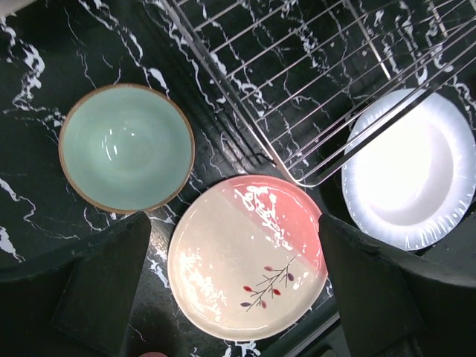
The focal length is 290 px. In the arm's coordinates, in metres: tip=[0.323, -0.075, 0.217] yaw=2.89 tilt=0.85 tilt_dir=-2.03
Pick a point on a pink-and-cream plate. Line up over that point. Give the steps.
Pink-and-cream plate: at (248, 271)
Going straight down, the gripper lands at: (197, 191)
Error right in the image ≈ 0.064 m
Error up in the image ≈ -0.101 m
Image right, in the arm's axes = (cos(yaw), sin(yaw)) = (cos(2.89), sin(2.89)) = (-0.969, 0.249)
Image up, in the arm's axes = (-sin(yaw), cos(yaw)) = (-0.249, -0.969)
Move = error right · image right + error up · image up = 0.064 · (-0.969, 0.249) + (-0.101) · (-0.249, -0.969) = (-0.037, 0.114) m
Goal = tip + move = (0.323, -0.075) + (-0.037, 0.114) = (0.286, 0.039) m
Length of the move = √((-0.037)² + 0.114²) = 0.120 m
Already lined up (within 0.02 m)? 0.120 ≥ 0.02, so no
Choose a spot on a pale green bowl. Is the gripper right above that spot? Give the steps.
Pale green bowl: at (128, 146)
Going straight down, the gripper lands at: (197, 191)
Error right in the image ≈ -0.075 m
Error up in the image ≈ 0.049 m
Image right, in the arm's axes = (cos(yaw), sin(yaw)) = (cos(2.89), sin(2.89)) = (-0.969, 0.249)
Image up, in the arm's axes = (-sin(yaw), cos(yaw)) = (-0.249, -0.969)
Move = error right · image right + error up · image up = -0.075 · (-0.969, 0.249) + 0.049 · (-0.249, -0.969) = (0.060, -0.066) m
Goal = tip + move = (0.323, -0.075) + (0.060, -0.066) = (0.383, -0.141) m
Length of the move = √(0.060² + (-0.066)²) = 0.089 m
Lined up (within 0.02 m)? 0.089 ≥ 0.02, so no
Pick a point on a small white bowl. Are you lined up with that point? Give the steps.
Small white bowl: at (409, 184)
Going straight down, the gripper lands at: (197, 191)
Error right in the image ≈ 0.291 m
Error up in the image ≈ 0.009 m
Image right, in the arm's axes = (cos(yaw), sin(yaw)) = (cos(2.89), sin(2.89)) = (-0.969, 0.249)
Image up, in the arm's axes = (-sin(yaw), cos(yaw)) = (-0.249, -0.969)
Move = error right · image right + error up · image up = 0.291 · (-0.969, 0.249) + 0.009 · (-0.249, -0.969) = (-0.284, 0.064) m
Goal = tip + move = (0.323, -0.075) + (-0.284, 0.064) = (0.039, -0.011) m
Length of the move = √((-0.284)² + 0.064²) = 0.291 m
Lined up (within 0.02 m)? 0.291 ≥ 0.02, so no
